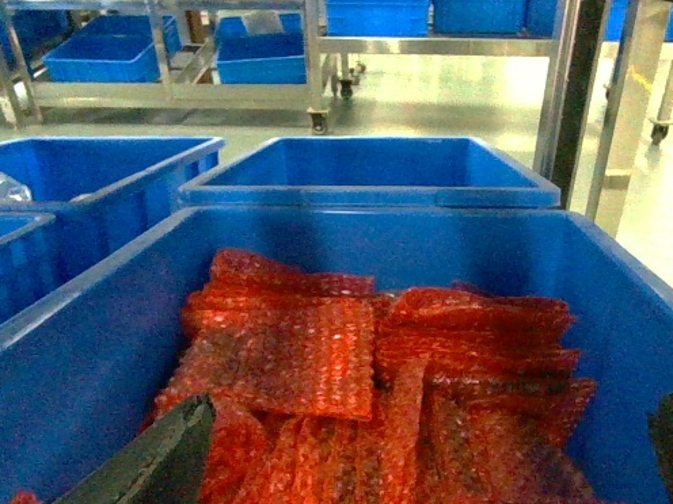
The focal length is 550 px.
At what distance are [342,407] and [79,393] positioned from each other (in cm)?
14.6

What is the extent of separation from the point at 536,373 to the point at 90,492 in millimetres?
354

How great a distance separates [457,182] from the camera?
93.4 centimetres

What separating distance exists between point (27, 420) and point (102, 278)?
96 mm

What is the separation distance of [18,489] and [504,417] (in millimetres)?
279

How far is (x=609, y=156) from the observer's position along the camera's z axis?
2.336ft

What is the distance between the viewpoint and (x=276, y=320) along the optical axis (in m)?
0.412

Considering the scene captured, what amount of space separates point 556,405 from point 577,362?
0.138 ft

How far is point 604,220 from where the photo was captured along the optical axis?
0.755 metres

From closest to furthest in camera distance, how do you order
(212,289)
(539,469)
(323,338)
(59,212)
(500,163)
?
1. (539,469)
2. (323,338)
3. (212,289)
4. (59,212)
5. (500,163)

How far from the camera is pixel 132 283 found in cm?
37.0

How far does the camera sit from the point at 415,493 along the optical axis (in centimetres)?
29.0

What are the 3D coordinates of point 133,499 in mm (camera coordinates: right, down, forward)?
(-27, 33, 72)

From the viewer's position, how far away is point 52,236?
494 millimetres

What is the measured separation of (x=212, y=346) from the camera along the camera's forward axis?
40.2 cm

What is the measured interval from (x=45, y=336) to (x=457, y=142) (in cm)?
76.5

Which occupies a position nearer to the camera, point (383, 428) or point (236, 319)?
point (383, 428)

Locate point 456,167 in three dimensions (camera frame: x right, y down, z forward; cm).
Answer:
(20.7, -14.4, 92.8)

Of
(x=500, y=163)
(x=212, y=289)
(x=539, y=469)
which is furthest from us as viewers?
(x=500, y=163)

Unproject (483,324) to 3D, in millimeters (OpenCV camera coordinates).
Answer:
(109, 54, 394)

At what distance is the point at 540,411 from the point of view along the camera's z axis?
1.175 feet

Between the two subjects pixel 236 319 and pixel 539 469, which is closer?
pixel 539 469
